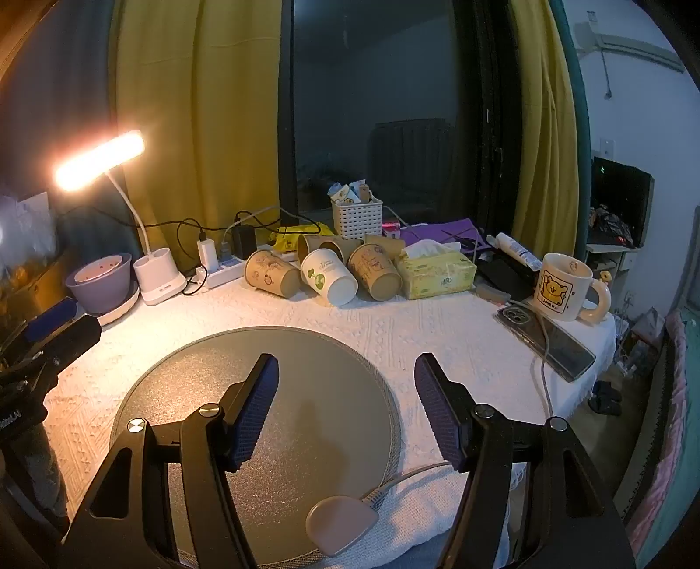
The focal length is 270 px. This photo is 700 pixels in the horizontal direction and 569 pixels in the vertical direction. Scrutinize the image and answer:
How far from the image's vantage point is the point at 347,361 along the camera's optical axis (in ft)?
0.997

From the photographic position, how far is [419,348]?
0.319 m

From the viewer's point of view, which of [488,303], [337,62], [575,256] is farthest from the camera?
[575,256]

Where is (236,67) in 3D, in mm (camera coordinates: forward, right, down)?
(356, -211, -419)

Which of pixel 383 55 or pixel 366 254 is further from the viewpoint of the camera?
pixel 383 55

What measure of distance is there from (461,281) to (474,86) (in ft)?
3.139

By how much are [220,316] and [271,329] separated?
0.340ft

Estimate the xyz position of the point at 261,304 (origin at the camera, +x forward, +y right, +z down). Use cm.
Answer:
(42.5, -13.8, 3.0)

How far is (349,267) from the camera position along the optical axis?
1.503 feet

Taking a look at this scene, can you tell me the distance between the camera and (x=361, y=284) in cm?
46.7

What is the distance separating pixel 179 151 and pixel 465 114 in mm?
1056

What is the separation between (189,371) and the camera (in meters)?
0.281

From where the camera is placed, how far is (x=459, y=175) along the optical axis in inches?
39.99

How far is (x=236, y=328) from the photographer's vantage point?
14.53 inches

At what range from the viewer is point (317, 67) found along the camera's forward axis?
0.525m

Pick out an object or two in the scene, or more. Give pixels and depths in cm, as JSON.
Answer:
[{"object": "white cup", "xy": [328, 276], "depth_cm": 39.4}]

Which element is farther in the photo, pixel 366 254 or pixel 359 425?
pixel 366 254

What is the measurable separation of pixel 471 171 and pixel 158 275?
1.141 m
